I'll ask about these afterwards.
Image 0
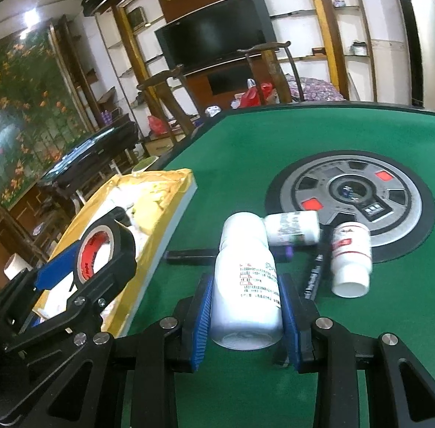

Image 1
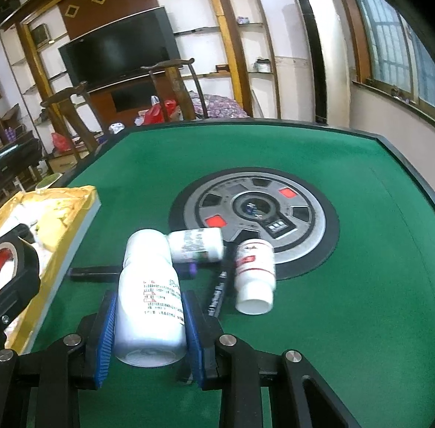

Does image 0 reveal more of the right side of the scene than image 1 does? no
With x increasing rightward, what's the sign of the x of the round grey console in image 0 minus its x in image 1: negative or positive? positive
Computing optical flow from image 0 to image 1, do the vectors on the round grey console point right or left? left
